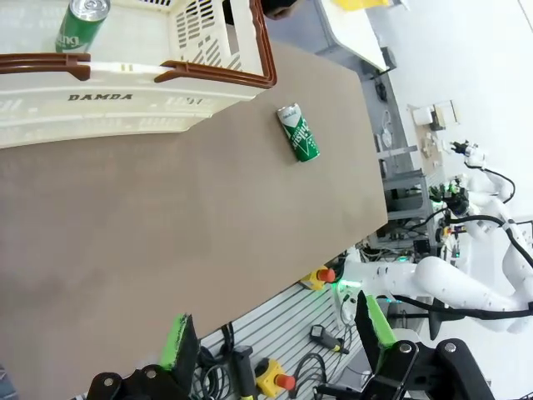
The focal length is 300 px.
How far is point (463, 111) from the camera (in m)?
3.108
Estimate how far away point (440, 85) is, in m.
3.262
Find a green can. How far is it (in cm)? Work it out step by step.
Position in the image: (299, 132)
Opposite edges: (286, 107), (310, 160)
Size in pixels = √((310 - 286)² + (160 - 107)²) = 58 px
Actual size ≈ 14.9 cm
Depth = focal length × actual size / size in pixels = 300 × 14.9 / 58 = 77.1 cm
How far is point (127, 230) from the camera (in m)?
0.425
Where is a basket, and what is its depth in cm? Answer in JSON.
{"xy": [126, 100], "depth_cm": 28.8}
